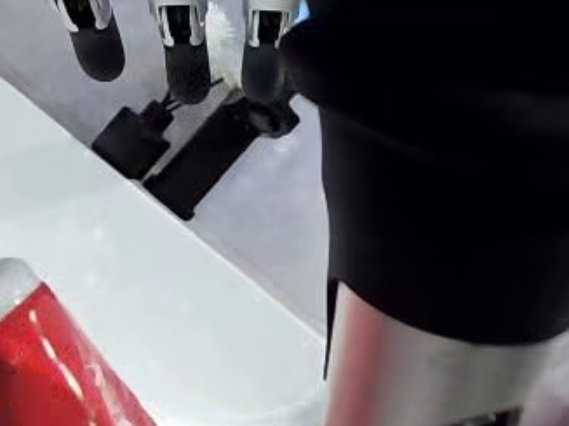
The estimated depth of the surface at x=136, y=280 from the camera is 367 millimetres.
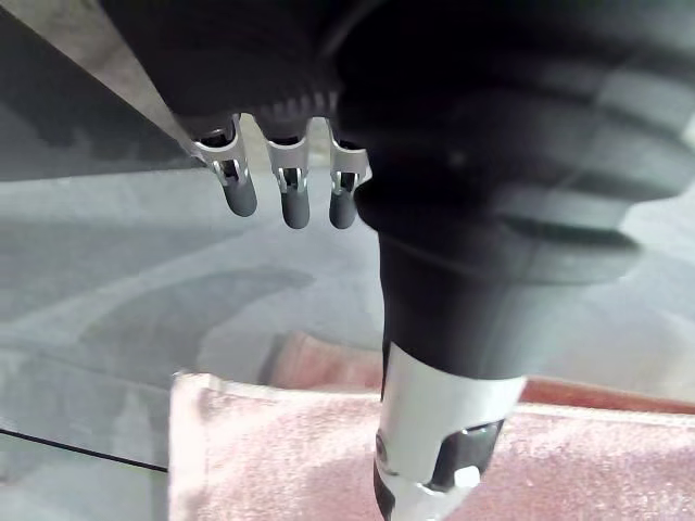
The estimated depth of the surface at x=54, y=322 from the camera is 234 millimetres.
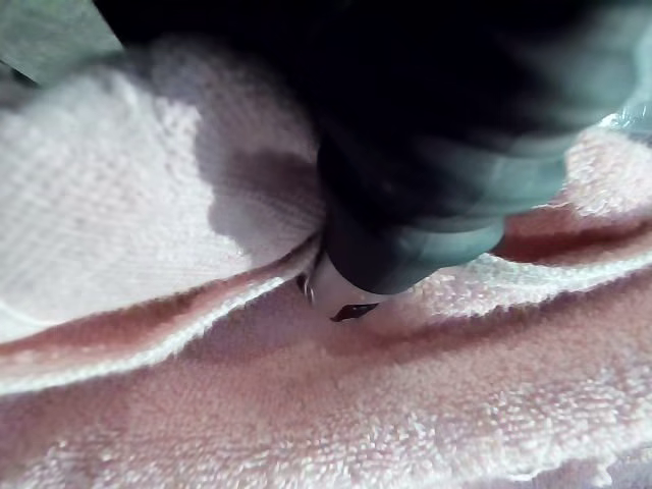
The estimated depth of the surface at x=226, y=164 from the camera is 84 millimetres.
